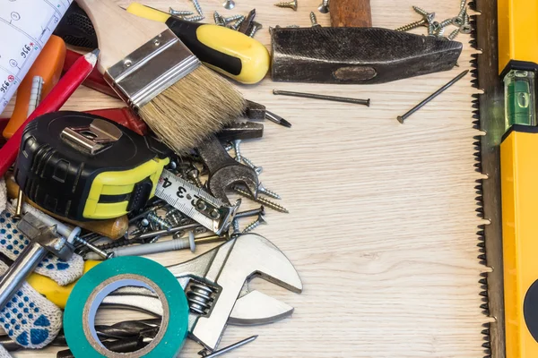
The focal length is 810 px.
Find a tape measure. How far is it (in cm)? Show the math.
Location: (104, 172)
Endpoints: (20, 149), (235, 209)
Apparent size = √((235 - 20)² + (209 - 149)²) = 223 px
Physical size ≈ 12.3 cm
Depth = focal length × physical size / apparent size = 810 × 12.3 / 223 = 44.7 cm
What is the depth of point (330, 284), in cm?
48.0
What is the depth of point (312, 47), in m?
0.509
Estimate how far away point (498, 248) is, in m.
0.495
